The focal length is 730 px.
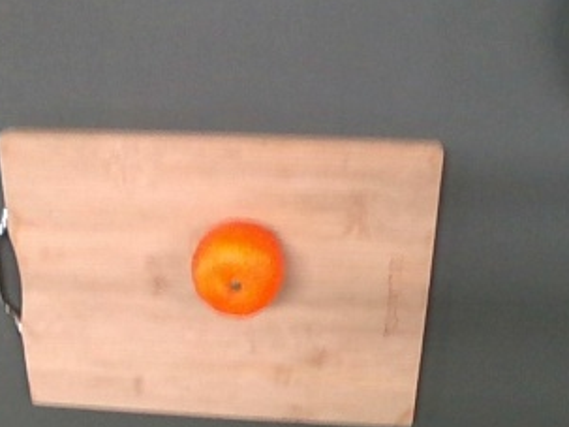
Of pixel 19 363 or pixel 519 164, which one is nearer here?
pixel 519 164

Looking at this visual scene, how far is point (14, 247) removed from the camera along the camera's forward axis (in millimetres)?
570

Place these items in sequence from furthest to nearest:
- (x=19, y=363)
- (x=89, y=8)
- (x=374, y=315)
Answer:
(x=19, y=363) > (x=374, y=315) > (x=89, y=8)

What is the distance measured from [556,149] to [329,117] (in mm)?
165

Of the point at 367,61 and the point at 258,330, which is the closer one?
the point at 367,61

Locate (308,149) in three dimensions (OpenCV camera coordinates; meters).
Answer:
(0.017, -0.045, 0.534)

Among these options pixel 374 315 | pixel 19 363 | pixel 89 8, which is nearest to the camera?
pixel 89 8

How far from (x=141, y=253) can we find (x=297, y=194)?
13.1cm

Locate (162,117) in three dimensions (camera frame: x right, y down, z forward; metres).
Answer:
(-0.091, -0.070, 0.543)

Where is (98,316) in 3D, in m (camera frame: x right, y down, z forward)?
(-0.152, 0.085, 0.585)

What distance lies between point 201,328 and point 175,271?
5.2cm

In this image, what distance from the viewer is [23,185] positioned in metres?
0.552

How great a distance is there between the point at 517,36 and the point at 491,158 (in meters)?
0.086

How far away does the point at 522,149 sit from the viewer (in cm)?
53.9

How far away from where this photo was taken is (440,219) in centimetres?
55.7

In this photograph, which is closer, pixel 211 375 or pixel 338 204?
pixel 338 204

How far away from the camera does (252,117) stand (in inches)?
21.24

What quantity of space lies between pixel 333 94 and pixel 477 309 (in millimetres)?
204

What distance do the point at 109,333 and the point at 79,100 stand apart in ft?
0.621

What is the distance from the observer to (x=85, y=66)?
53.4 centimetres

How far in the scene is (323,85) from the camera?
1.740ft

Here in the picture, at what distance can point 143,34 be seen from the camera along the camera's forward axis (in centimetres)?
52.5

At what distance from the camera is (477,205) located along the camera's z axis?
55.3 centimetres
